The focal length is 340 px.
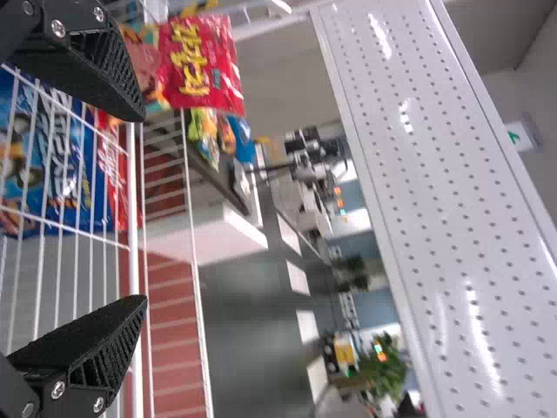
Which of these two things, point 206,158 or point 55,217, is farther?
point 206,158

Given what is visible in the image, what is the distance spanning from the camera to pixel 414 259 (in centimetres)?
40.4

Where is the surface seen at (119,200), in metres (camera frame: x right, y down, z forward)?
(-0.251, -0.010, 0.527)

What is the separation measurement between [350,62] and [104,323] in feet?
1.630

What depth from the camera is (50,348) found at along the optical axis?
10.6 centimetres

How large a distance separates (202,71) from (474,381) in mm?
531

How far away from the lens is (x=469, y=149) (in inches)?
17.00

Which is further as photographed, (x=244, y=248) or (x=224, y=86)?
(x=244, y=248)

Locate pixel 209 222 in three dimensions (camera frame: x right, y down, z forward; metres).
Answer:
(-0.405, 0.086, 1.906)

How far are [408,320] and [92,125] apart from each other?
0.505 m

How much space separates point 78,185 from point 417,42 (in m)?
0.528

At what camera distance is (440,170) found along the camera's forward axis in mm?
432

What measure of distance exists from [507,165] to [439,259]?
0.145m

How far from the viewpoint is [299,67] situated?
203.5 centimetres

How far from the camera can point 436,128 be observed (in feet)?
1.476

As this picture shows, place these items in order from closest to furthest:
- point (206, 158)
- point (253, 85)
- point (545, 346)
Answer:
1. point (545, 346)
2. point (206, 158)
3. point (253, 85)

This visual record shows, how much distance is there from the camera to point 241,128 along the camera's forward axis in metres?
1.858

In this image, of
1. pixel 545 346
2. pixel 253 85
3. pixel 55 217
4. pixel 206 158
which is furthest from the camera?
pixel 253 85

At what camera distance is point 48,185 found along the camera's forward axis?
0.463 m

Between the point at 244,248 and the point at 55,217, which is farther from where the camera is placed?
the point at 244,248

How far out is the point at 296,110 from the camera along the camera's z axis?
2.357 metres

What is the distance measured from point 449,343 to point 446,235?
0.121m

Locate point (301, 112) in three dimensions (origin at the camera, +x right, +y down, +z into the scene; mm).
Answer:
(133, -658, 2393)
